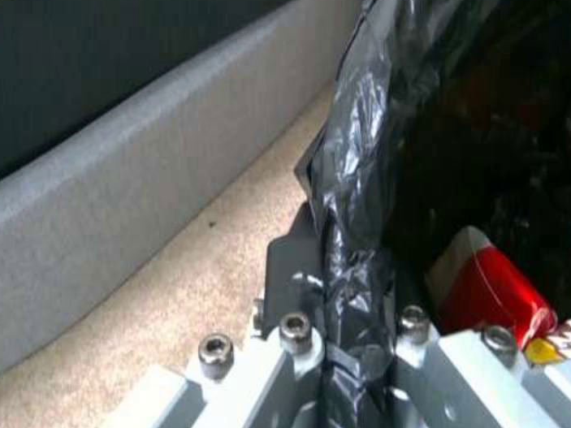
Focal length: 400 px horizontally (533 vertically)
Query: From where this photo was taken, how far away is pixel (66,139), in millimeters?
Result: 460 mm
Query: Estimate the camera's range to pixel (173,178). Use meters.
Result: 0.566 m
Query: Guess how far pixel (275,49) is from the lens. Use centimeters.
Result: 60.5 cm
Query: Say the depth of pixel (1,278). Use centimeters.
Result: 45.8 cm
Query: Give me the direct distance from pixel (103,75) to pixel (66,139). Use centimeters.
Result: 7.2 cm
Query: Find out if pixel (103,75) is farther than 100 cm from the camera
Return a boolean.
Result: false
